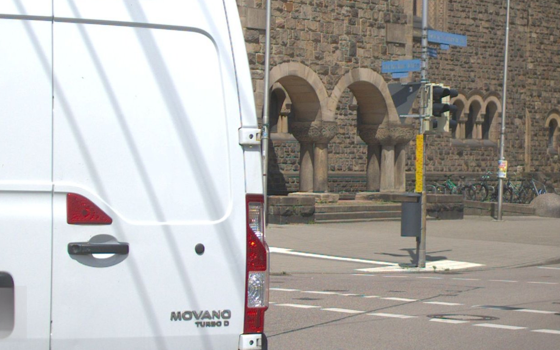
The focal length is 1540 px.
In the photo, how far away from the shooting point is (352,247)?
29888 millimetres

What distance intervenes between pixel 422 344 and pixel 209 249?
297 inches

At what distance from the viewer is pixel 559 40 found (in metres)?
61.8

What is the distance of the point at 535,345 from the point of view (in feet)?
45.5

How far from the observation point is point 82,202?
6268 millimetres

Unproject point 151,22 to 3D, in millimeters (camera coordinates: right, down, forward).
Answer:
(-540, -635, 6471)

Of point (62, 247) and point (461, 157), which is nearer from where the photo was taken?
point (62, 247)

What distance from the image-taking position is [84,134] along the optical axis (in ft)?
20.7

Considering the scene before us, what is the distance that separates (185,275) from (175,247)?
0.44 ft

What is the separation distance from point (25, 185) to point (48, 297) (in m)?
0.46

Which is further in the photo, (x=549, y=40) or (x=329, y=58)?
(x=549, y=40)

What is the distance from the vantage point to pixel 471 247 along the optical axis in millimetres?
30051

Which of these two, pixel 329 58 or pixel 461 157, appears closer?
pixel 329 58

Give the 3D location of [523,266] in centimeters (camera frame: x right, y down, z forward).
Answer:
(425, 159, 2691)

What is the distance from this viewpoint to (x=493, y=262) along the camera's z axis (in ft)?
90.8

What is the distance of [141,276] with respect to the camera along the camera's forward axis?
637cm

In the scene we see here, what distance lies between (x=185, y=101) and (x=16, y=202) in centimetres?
84

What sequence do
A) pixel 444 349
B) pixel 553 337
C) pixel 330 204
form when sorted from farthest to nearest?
1. pixel 330 204
2. pixel 553 337
3. pixel 444 349

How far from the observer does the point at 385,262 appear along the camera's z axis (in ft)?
89.7

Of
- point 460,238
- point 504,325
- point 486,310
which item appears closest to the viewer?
point 504,325

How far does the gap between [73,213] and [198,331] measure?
72 centimetres

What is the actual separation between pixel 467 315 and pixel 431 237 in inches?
614

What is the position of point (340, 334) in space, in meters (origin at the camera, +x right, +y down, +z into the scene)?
(0.56, 1.49, 14.47)
